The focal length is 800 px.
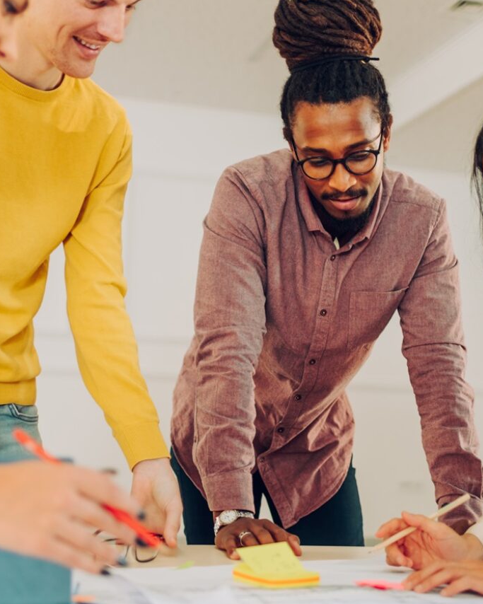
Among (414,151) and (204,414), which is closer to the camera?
(204,414)

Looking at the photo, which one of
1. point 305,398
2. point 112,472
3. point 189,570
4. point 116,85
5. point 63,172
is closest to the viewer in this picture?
point 112,472

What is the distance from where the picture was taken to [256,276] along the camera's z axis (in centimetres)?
150

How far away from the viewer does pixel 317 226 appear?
1552mm

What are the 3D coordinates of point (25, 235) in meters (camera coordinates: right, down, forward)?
(-0.34, -0.10, 1.25)

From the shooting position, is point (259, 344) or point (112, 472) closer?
point (112, 472)

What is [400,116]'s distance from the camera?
13.2 feet

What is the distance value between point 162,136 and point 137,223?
514 millimetres

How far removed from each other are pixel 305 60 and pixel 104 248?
0.56 meters

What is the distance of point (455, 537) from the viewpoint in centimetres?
116

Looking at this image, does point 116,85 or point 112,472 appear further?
point 116,85

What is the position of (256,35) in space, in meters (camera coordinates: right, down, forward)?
(0.07, -1.19, 3.55)

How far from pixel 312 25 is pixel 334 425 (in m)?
0.85

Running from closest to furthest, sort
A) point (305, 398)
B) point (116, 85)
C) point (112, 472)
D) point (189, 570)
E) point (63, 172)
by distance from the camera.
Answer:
point (112, 472) → point (189, 570) → point (63, 172) → point (305, 398) → point (116, 85)

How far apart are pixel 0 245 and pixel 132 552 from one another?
503mm

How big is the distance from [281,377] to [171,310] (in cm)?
270

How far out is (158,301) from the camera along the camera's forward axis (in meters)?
4.29

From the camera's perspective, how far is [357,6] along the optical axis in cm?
156

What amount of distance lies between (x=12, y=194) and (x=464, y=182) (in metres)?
4.02

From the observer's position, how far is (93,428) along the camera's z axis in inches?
161

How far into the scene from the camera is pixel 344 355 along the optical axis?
1623mm

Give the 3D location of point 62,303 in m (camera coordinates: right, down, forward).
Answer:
(-0.91, 0.01, 4.06)

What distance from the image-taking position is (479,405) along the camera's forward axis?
15.9 ft
